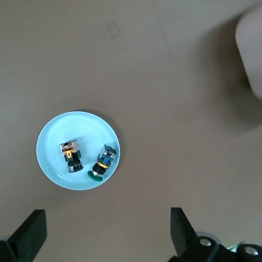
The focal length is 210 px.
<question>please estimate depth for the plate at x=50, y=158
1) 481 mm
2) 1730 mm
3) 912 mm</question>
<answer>1) 481 mm</answer>
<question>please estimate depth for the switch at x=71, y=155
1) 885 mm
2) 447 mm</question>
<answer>2) 447 mm</answer>
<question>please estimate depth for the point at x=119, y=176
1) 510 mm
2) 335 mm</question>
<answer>1) 510 mm</answer>
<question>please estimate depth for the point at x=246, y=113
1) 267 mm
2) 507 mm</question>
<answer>2) 507 mm</answer>
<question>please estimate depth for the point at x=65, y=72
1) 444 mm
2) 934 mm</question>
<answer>1) 444 mm</answer>
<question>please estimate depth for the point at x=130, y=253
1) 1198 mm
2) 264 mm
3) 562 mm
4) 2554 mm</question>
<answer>3) 562 mm</answer>
